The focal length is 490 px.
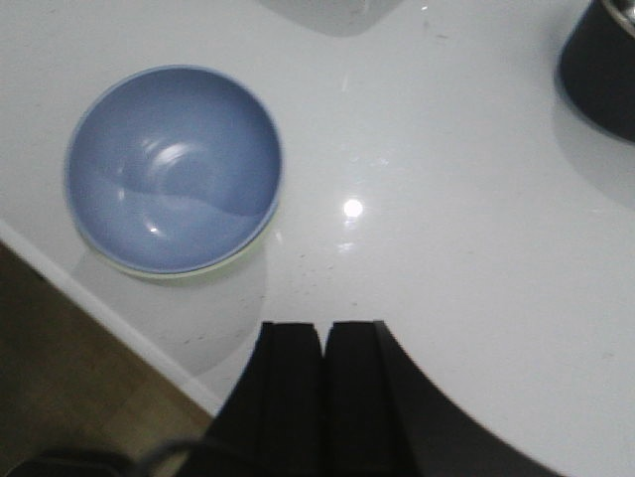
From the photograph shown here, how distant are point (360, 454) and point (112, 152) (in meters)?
0.30

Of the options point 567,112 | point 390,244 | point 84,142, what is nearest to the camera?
point 84,142

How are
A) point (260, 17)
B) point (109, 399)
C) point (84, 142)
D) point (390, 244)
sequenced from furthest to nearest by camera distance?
point (109, 399), point (260, 17), point (390, 244), point (84, 142)

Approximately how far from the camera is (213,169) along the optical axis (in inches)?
14.40

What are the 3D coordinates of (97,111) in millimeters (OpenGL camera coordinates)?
(-138, 74, -315)

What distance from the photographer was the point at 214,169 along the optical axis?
0.37 meters

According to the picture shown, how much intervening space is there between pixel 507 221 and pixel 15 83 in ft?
1.43

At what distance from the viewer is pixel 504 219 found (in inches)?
15.53

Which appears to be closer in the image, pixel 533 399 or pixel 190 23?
pixel 533 399

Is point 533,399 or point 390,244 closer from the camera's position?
point 533,399

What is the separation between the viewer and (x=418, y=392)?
0.285 ft

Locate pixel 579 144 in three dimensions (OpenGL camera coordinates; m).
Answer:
(0.237, 0.073, -0.439)

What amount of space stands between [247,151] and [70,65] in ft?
0.71

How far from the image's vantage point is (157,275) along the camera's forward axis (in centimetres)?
29.2

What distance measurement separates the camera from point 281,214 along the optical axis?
38.4 cm

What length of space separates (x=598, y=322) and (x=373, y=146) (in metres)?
0.22

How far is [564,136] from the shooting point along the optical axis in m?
0.44

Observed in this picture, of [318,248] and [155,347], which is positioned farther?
[318,248]

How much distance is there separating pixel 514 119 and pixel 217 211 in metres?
0.28

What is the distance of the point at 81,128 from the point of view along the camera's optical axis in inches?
12.21

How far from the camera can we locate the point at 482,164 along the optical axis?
0.42m

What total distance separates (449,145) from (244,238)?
21.1 cm

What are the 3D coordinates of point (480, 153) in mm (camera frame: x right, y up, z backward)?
(145, 64, -427)
